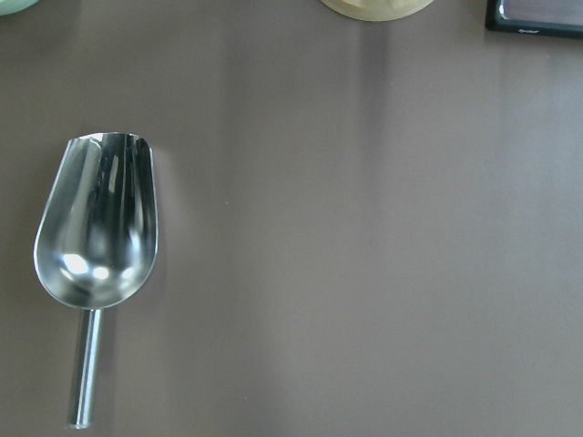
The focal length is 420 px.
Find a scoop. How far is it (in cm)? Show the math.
Location: (96, 245)
Edge pixels: (34, 258), (135, 291)
Apparent size = sqrt((135 - 34)**2 + (291 - 258)**2) = 106 px
Actual size ~ 8.7 cm
Depth = focal length * actual size / apparent size = 420 * 8.7 / 106 = 34.5 cm
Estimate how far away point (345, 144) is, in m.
0.377
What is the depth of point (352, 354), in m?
0.390
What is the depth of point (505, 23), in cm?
36.2
